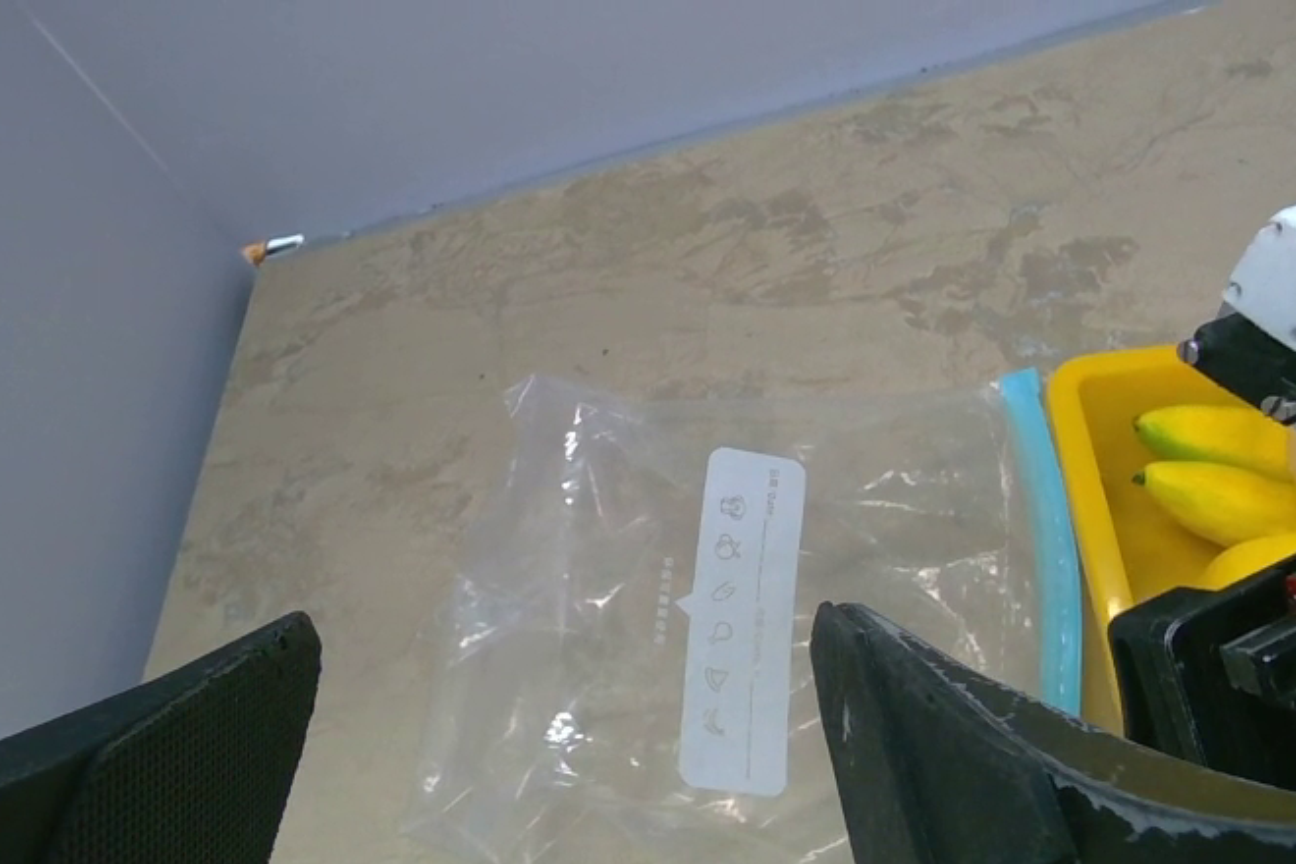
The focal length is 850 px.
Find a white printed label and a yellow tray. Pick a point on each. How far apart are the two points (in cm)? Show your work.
White printed label: at (741, 603), depth ≈ 31.4 cm
Yellow tray: at (1145, 558), depth ≈ 36.7 cm
Difference across the image ≈ 18.6 cm
Depth difference = 36.7 - 31.4 = 5.3 cm
Total distance = √(difference across the image² + depth difference²) = √(18.6² + 5.3²) = 19.3 cm
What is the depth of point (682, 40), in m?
0.584
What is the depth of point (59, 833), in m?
0.070
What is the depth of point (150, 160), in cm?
64.5
